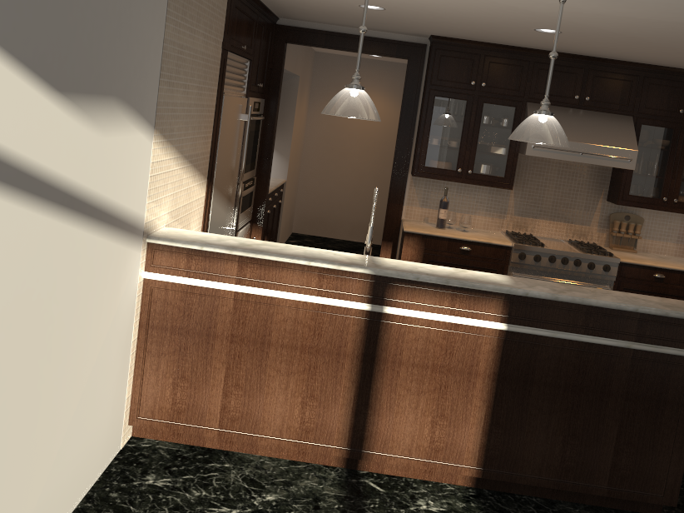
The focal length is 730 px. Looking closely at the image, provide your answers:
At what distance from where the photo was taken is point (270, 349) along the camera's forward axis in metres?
3.77

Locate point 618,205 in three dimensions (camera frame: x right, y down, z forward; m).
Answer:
(2.58, -0.48, 6.80)

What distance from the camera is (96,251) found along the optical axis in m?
3.01

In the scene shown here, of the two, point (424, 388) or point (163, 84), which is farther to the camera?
point (424, 388)

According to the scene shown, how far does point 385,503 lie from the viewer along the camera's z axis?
366 cm

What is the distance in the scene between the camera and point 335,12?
5.70 metres

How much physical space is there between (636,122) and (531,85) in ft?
3.22

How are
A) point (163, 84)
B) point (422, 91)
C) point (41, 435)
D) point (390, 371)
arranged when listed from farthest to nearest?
1. point (422, 91)
2. point (390, 371)
3. point (163, 84)
4. point (41, 435)

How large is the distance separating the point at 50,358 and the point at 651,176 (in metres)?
5.43

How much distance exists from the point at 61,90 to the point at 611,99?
17.0 feet

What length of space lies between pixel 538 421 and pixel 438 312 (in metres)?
0.76

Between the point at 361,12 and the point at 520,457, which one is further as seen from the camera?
the point at 361,12

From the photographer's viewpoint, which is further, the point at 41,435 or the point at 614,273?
the point at 614,273

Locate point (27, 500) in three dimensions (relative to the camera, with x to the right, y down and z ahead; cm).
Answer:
(-113, 87, 274)

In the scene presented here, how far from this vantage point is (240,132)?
571 centimetres

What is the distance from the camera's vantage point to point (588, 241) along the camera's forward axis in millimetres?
6814

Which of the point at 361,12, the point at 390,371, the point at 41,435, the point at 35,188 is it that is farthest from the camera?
the point at 361,12

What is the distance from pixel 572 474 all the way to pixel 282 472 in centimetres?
147

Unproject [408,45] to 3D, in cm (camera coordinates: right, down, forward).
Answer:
(61, -193, 661)

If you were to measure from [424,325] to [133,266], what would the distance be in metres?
1.45

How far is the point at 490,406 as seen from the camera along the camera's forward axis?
12.4 ft

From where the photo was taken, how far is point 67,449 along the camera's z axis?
3.06 m

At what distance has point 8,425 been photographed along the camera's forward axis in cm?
247
